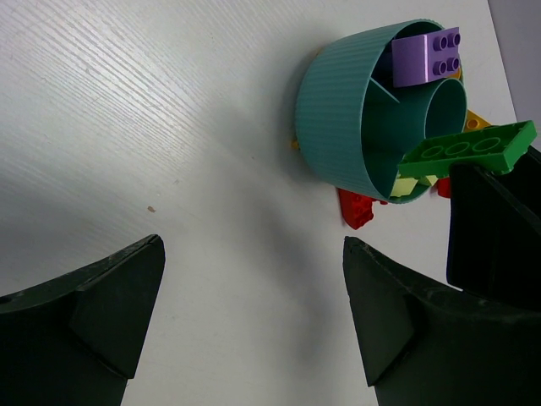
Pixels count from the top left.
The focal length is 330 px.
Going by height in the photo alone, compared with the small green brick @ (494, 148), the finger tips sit lower.
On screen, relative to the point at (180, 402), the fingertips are higher.
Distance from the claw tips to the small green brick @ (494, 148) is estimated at 0.128 metres.
